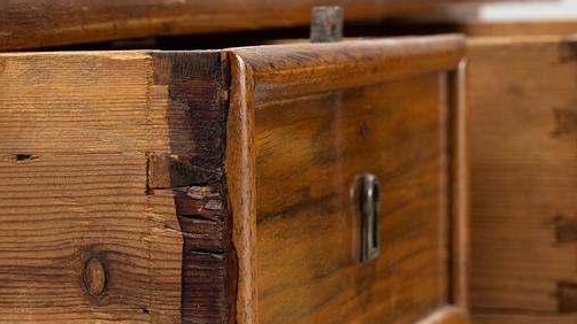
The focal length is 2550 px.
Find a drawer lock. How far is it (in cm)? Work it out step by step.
Position in the image: (369, 215)
Edges: (368, 172), (369, 261)
Span in the image = √((369 − 368)² + (261 − 172)²) = 89 px
Actual span ≈ 2.8 cm
Depth = focal length × actual span ÷ span in the image = 2550 × 2.8 ÷ 89 = 80.2 cm
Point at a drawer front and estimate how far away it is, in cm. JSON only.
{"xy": [332, 223], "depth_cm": 79.5}
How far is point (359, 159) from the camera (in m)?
0.82
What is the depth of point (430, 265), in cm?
91.1
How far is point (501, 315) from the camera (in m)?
0.99
